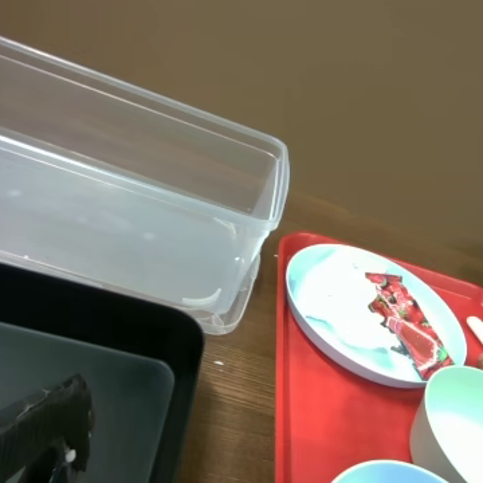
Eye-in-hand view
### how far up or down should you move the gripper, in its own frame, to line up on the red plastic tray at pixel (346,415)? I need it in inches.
Move 7.1 inches down.

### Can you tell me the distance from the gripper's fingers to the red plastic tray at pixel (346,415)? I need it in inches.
Something like 9.6 inches.

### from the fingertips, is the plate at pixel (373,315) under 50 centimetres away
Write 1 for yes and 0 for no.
1

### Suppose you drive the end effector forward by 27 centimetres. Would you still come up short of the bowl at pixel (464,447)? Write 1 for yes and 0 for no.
0

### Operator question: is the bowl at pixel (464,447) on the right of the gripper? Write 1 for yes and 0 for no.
1

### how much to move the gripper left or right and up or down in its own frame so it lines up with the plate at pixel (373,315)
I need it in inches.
Shift 2.6 inches right and 7.0 inches down.

